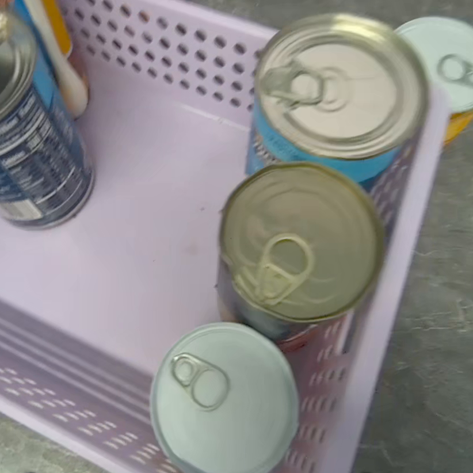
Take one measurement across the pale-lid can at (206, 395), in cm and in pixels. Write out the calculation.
True size ~ 7.4 cm
Opposite edges: (157, 371), (293, 439)
Size in pixels = sqrt((293 - 157)**2 + (439 - 371)**2) = 152 px
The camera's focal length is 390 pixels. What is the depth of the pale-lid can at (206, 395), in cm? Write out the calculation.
Depth = focal length * true size / size in pixels = 390 * 7.4 / 152 = 19.0 cm
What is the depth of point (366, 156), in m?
0.184
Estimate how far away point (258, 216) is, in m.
0.182
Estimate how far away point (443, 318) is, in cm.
27.1
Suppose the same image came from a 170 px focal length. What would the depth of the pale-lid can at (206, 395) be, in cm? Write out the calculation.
Depth = focal length * true size / size in pixels = 170 * 7.4 / 152 = 8.3 cm
